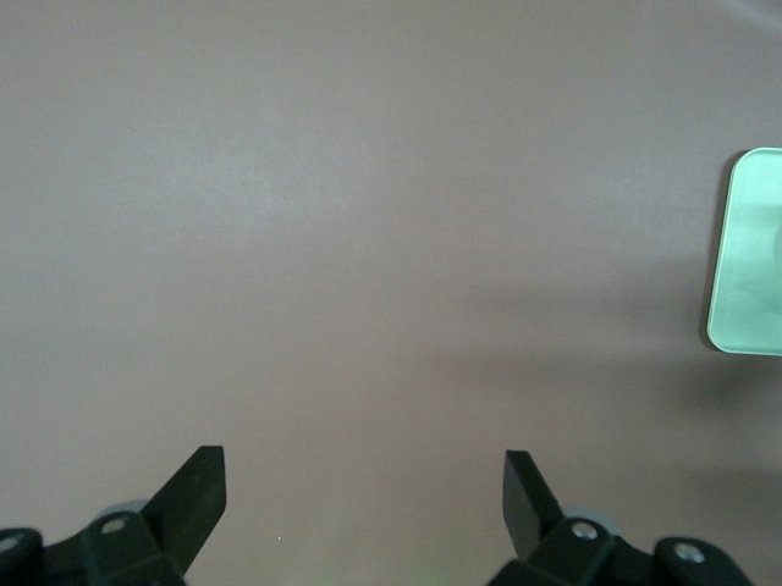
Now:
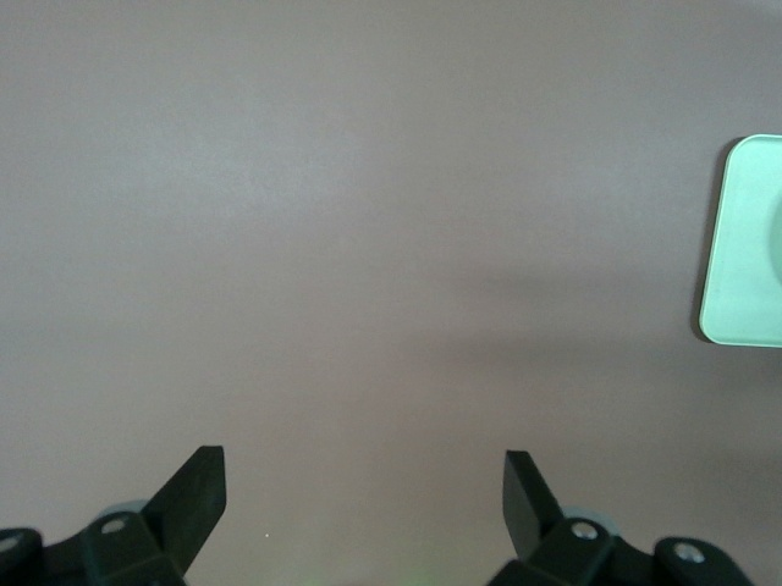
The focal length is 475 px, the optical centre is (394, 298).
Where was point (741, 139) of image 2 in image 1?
[745, 152]
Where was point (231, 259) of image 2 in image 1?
[249, 266]
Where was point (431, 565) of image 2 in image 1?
[441, 572]
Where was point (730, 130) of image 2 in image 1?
[734, 142]
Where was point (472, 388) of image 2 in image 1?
[482, 394]
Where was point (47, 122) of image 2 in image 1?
[79, 135]
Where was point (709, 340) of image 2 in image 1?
[717, 348]
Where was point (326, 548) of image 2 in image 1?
[337, 553]
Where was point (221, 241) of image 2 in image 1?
[240, 248]
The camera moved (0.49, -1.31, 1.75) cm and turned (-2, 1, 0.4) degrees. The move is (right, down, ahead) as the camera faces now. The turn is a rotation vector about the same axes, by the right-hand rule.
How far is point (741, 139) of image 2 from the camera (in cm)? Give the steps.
Match in image 1: (745, 152)
Lens distortion: small
Without the rotation = (745, 152) rotated by (2, -1, -0.4) degrees = (735, 133)
Parallax in x = 735 − 741 = -6 px, too small to triangulate
Depth by eye ≈ 58.7 cm
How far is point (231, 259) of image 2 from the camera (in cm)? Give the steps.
Match in image 1: (249, 266)
Lens distortion: small
Without the rotation = (249, 266) rotated by (2, -1, -0.4) degrees = (239, 250)
Parallax in y = 250 − 259 = -9 px, too small to triangulate
Depth by eye ≈ 60.7 cm
